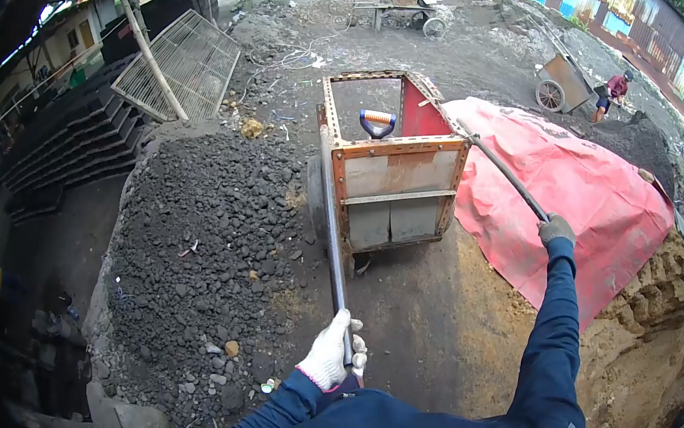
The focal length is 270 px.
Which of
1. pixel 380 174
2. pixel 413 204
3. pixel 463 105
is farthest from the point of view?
pixel 463 105

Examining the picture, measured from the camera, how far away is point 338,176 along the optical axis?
915mm

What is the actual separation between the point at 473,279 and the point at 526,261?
0.37 metres

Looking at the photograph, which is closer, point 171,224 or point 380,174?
point 380,174

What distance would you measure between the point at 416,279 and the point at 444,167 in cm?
80.2

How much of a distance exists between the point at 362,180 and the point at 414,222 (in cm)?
36.1

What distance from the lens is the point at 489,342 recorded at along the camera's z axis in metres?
1.24

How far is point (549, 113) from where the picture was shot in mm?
1819

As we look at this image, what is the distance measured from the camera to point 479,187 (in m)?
1.68

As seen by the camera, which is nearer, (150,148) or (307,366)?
(307,366)

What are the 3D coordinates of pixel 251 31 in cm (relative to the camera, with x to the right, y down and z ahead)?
(-155.4, -297.5, 344.0)

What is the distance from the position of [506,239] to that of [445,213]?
73.4cm

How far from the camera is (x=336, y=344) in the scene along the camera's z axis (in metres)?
0.41

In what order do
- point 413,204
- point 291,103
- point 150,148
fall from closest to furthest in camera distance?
point 413,204 → point 150,148 → point 291,103

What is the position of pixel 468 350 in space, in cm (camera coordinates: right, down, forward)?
(68.3, 76.7, 121.2)

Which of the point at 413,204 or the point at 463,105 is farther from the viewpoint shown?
the point at 463,105

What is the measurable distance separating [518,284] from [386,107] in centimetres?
206.8

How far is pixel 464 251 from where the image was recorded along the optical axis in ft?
5.29

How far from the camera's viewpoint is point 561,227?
44.1cm

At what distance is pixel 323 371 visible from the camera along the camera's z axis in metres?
0.39

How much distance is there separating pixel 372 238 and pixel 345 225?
159mm

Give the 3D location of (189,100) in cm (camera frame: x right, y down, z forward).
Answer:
(-159.8, -114.1, 224.2)

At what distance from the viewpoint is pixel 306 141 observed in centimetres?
233.4
